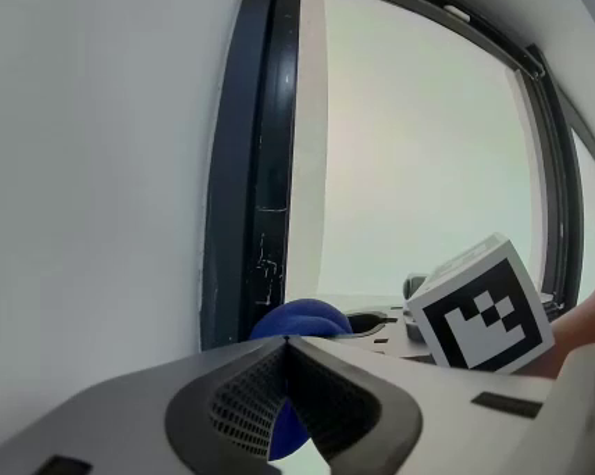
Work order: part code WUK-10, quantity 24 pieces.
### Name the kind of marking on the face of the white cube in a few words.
A blocky black-and-white square marker

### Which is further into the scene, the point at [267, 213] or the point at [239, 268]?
point at [267, 213]

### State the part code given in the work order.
WUK-10

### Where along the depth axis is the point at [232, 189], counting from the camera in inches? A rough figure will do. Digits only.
7

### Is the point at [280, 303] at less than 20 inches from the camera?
Yep

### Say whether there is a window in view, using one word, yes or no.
Yes

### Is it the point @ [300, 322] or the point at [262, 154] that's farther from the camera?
point at [262, 154]

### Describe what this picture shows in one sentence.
A gripper with dark, mesh-textured fingers is in front of a rounded blue object, with a white cube bearing a black-and-white marker to the right and a dark-framed window behind.

